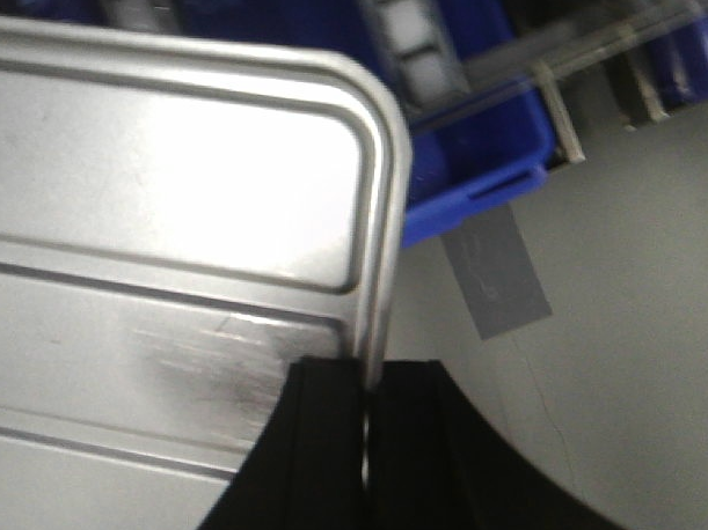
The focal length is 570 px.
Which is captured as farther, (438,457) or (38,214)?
(38,214)

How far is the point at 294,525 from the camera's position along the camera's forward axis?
7.2 cm

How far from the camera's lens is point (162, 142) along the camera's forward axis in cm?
10.8

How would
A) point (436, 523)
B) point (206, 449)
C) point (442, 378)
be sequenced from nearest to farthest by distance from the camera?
1. point (436, 523)
2. point (442, 378)
3. point (206, 449)

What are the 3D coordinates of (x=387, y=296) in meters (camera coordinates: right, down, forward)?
(0.006, 0.006, 0.108)

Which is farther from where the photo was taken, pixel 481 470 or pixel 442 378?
pixel 442 378

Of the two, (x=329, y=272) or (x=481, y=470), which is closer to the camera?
(x=481, y=470)

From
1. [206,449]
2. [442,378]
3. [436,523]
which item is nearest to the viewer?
[436,523]

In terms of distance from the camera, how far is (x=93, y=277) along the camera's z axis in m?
0.121

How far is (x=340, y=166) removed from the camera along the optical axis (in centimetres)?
10.5

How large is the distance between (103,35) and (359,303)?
0.068 meters

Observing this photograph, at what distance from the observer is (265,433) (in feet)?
0.289

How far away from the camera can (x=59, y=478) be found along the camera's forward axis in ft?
0.462

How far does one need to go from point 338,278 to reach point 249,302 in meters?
0.020

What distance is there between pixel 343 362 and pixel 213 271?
0.032 meters

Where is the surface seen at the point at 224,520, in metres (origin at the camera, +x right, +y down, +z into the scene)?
(-0.016, 0.031, 0.072)

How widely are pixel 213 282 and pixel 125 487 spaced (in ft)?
0.193

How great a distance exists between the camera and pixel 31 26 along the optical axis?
11.3 cm

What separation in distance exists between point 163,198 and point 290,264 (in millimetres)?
28

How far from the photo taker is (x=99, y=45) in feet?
0.333

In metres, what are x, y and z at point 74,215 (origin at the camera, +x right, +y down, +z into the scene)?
(-0.056, -0.010, 0.117)

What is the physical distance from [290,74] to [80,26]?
0.147 feet

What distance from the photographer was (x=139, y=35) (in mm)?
108
